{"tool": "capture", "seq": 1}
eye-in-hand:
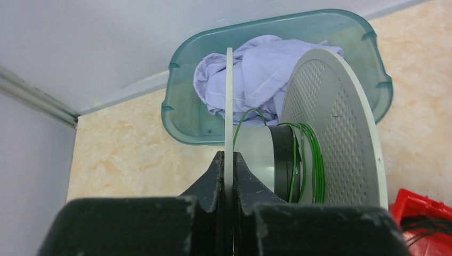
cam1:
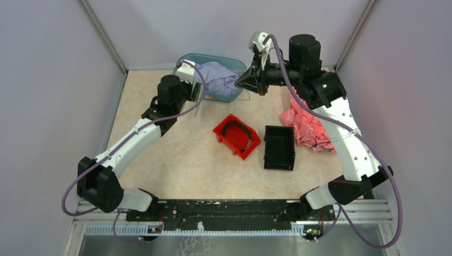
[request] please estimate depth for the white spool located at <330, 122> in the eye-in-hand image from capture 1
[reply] 139 mm.
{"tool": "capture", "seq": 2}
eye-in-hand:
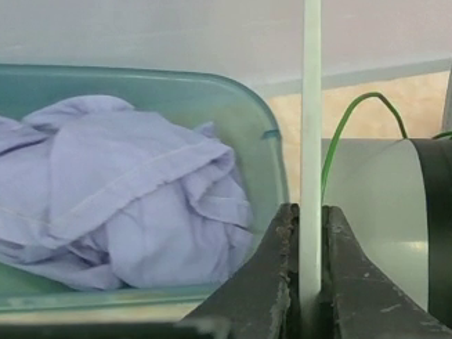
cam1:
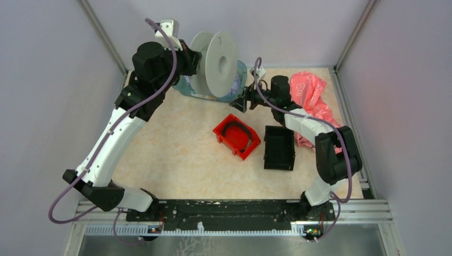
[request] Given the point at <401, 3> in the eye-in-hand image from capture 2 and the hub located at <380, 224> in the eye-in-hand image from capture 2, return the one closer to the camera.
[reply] It's the hub located at <380, 224> in the eye-in-hand image from capture 2.
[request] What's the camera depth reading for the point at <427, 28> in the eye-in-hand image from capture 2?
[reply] Its depth is about 792 mm.
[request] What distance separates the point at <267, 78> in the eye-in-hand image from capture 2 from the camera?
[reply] I'd say 777 mm.
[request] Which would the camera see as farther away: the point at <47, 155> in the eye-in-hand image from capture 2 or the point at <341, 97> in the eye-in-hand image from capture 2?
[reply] The point at <341, 97> in the eye-in-hand image from capture 2 is further.
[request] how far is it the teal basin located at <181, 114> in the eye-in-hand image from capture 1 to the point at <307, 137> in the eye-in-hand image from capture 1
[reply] Straight line: 316 mm.
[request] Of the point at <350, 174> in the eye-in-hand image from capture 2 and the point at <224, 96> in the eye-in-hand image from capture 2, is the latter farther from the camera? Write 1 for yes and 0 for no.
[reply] 1
